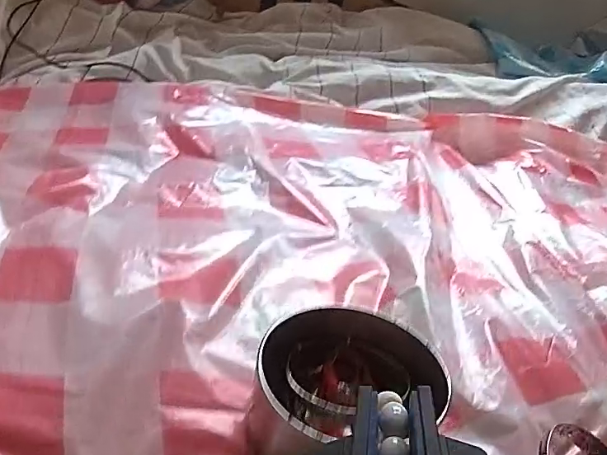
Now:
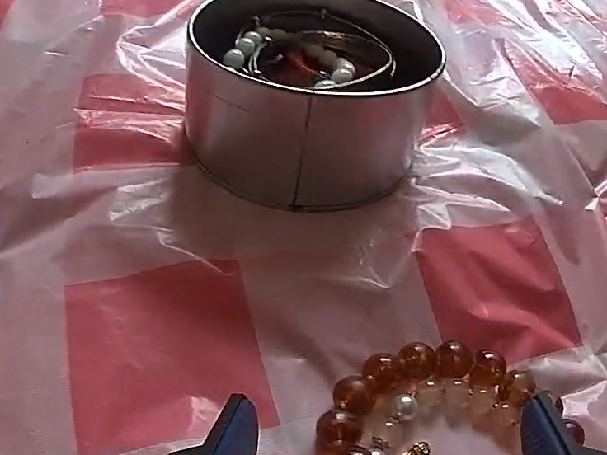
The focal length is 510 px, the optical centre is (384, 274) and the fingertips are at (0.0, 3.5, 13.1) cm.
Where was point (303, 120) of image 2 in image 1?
out of view
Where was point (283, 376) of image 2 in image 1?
out of view
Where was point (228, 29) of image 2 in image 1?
[279, 354]
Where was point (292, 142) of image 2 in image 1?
out of view
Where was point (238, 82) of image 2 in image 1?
[302, 434]
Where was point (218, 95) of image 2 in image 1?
[280, 428]
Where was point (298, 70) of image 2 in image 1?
[333, 387]
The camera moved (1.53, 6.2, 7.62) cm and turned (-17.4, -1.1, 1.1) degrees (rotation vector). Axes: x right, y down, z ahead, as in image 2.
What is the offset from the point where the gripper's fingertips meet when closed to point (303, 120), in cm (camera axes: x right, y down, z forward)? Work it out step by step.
In image 1: out of view, so can't triangulate
Depth by eye ≈ 15.1 cm
Right of the camera ≈ -2.5 cm
Down from the camera ≈ -4.8 cm
Offset = (right, down, depth) - fingertips = (-2.5, -4.8, 15.1) - (0.0, 3.5, 13.1) = (-2.5, -8.3, 2.0) cm
Between the fingers? no
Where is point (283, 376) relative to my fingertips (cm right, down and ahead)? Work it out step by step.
In image 1: out of view, so can't triangulate
Depth by eye ≈ 13.8 cm
Right of the camera = (x - centre x) * depth / focal length = (283 - 384) * 13.8 / 510 = -2.7 cm
Down from the camera = (y - centre y) * depth / focal length = (376 - 274) * 13.8 / 510 = 2.8 cm
Offset = (right, down, depth) - fingertips = (-2.7, 2.8, 13.8) - (0.0, 3.5, 13.1) = (-2.7, -0.7, 0.7) cm
Between the fingers? maybe
